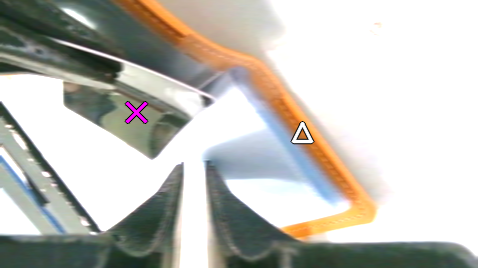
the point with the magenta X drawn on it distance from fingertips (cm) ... 3.6
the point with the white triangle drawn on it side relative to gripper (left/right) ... right
